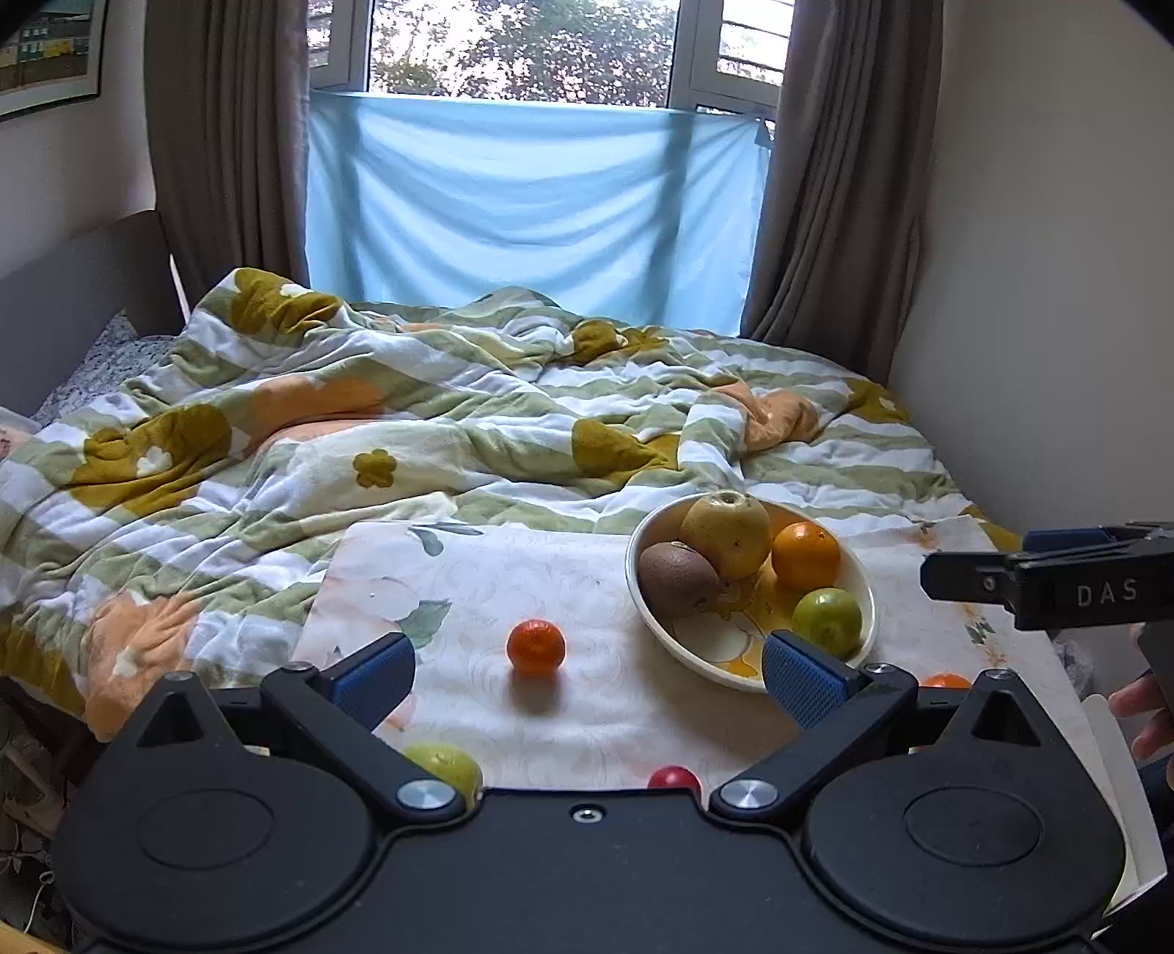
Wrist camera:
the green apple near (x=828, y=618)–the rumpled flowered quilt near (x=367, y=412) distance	79.7 centimetres.
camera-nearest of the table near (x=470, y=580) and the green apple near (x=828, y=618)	The green apple.
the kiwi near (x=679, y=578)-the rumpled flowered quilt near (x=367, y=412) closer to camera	The kiwi.
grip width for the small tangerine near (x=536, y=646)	3.8 centimetres.
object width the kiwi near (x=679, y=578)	5.3 centimetres.
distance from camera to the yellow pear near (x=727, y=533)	39.1 centimetres.
